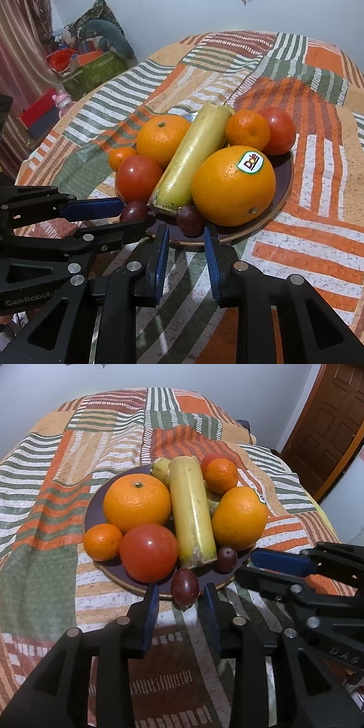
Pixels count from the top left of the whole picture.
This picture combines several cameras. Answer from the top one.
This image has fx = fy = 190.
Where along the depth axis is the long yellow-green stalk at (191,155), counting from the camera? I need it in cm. 14.7 cm
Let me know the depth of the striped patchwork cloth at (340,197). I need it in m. 0.140 m
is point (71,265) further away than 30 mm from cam yes
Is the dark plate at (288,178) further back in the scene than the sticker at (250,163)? yes
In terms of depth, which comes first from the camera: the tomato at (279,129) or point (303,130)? the tomato at (279,129)
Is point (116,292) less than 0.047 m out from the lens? no
